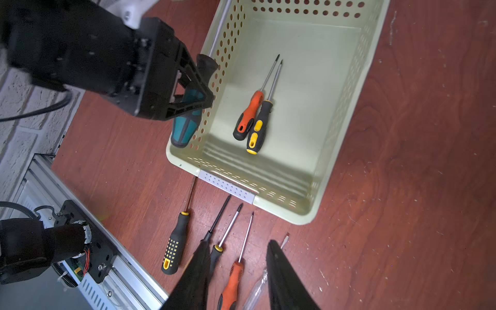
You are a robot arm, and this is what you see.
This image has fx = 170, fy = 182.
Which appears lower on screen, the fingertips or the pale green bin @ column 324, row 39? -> the fingertips
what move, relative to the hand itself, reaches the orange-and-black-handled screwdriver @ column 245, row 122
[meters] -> 0.003 to the right / 0.004 up / 0.211 forward
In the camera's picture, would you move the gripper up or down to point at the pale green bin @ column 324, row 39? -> up
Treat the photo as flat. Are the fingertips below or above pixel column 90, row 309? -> above
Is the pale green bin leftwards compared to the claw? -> no
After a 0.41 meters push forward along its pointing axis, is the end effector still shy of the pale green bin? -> no
